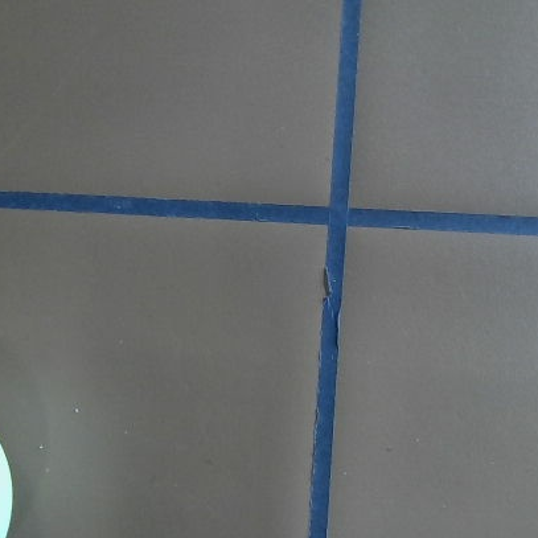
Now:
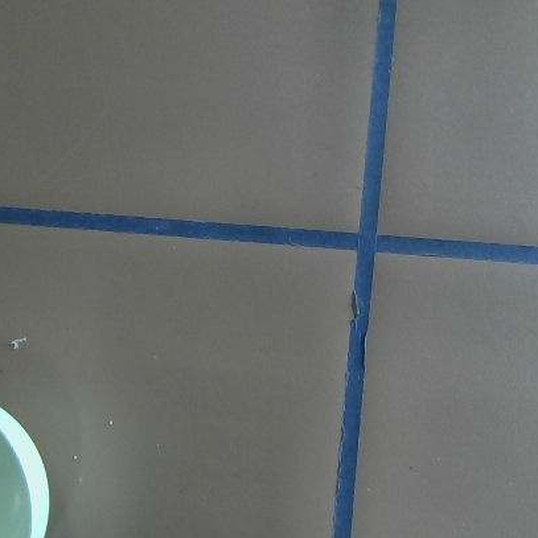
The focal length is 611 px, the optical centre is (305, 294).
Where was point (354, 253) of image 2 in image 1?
[325, 227]
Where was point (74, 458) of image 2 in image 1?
[40, 448]
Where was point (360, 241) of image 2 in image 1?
[330, 215]
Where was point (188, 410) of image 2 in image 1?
[156, 396]
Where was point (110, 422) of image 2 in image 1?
[75, 410]
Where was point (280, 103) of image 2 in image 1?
[244, 72]
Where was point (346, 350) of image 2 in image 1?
[319, 330]
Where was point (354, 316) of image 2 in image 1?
[326, 294]
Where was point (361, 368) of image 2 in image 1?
[335, 347]
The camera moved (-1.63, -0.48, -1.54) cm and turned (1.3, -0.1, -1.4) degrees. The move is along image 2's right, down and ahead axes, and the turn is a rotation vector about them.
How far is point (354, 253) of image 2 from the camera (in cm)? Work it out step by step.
Match in image 1: (325, 227)
Lens distortion: small
Corrected for the turn = (325, 227) rotated by (-1.3, 0.1, 1.4) degrees = (327, 242)
Disparity in x = 327 − 354 = -27 px
Pixels from centre = 327 − 305 = 22 px
Depth = (focal length × move right − pixels from centre × move ahead) / disparity = (611 × (-1.63) − 22 × (-1.54)) / (-27) = (-995.93 − (-33.88)) / (-27) = -962.05 / (-27) = 35.6 cm
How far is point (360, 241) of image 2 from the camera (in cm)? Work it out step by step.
Match in image 1: (330, 215)
Lens distortion: small
Corrected for the turn = (330, 215) rotated by (-1.3, 0.1, 1.4) degrees = (333, 230)
Disparity in x = 333 − 360 = -27 px
Pixels from centre = 333 − 305 = 28 px
Depth = (focal length × move right − pixels from centre × move ahead) / disparity = (611 × (-1.63) − 28 × (-1.54)) / (-27) = (-995.93 − (-43.12)) / (-27) = -952.81 / (-27) = 35.3 cm
